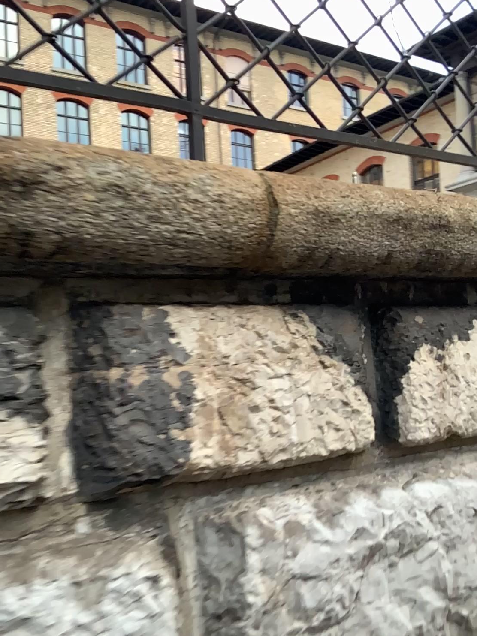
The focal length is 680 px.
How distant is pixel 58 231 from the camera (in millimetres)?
1051

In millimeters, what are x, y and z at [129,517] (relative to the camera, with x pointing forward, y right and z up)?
(1229, -196, -359)

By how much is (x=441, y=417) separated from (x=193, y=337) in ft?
2.28

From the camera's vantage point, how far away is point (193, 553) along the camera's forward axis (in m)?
1.29

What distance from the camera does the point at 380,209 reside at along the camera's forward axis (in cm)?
138

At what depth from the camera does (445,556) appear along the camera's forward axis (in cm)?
150

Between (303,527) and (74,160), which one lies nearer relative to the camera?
(74,160)

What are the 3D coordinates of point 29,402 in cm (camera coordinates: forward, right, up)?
(110, -33, -14)

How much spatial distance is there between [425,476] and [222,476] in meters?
0.55

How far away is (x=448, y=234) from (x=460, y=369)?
36 centimetres

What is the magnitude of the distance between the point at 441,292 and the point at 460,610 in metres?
0.78

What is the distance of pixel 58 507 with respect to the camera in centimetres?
119

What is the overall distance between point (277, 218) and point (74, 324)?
1.35 feet

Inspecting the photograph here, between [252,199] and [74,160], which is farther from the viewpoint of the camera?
[252,199]

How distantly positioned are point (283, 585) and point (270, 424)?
303mm

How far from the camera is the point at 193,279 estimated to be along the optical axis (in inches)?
53.7

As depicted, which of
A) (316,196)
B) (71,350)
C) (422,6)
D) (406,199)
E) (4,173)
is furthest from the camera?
(422,6)

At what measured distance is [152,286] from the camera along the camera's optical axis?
1320mm

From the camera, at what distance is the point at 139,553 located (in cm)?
117

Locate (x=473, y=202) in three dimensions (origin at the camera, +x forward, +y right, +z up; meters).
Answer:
(1.56, 0.54, 0.27)

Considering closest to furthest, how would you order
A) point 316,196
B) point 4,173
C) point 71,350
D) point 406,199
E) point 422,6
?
point 4,173
point 71,350
point 316,196
point 406,199
point 422,6

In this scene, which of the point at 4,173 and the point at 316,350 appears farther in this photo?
the point at 316,350

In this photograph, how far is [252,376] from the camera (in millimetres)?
1331
